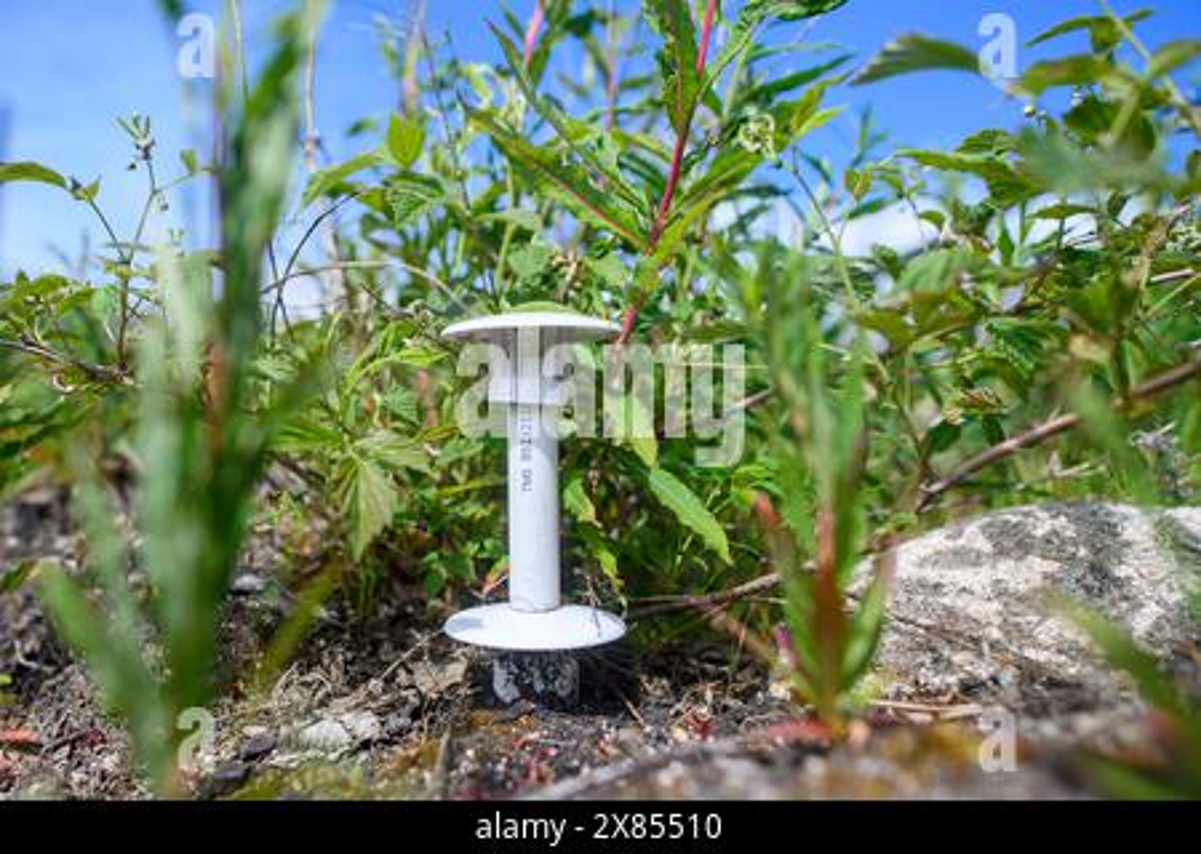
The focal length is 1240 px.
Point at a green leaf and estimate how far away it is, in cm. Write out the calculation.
Position in the image: (572, 129)
Opposite edges: (492, 28), (641, 206)
Size in pixels = sqrt((641 - 492)^2 + (206 - 28)^2) = 232 px
True size: about 10.9 cm
Distance from the camera = focal length * true size / size in pixels = 1240 * 10.9 / 232 = 58.3 cm
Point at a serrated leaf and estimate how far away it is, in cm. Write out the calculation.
Position in the image: (564, 180)
Opposite edges: (473, 113), (639, 238)
Size in pixels = sqrt((639 - 473)^2 + (238 - 113)^2) = 208 px
True size: about 9.4 cm
Distance from the camera = focal length * true size / size in pixels = 1240 * 9.4 / 208 = 56.0 cm
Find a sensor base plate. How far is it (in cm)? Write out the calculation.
Position in the image: (535, 628)
Opposite edges: (447, 628), (623, 628)
Size in pixels = 623 - 447 = 176 px
True size: about 7.8 cm
Distance from the camera = focal length * true size / size in pixels = 1240 * 7.8 / 176 = 55.0 cm
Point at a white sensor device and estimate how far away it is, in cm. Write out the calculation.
Position in the image: (532, 487)
Opposite edges: (527, 313), (537, 649)
Size in pixels = sqrt((537 - 527)^2 + (649 - 313)^2) = 336 px
True size: about 15.2 cm
Distance from the camera = focal length * true size / size in pixels = 1240 * 15.2 / 336 = 56.1 cm
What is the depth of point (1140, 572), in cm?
59.3
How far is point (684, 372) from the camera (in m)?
0.63
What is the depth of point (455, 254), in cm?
71.3
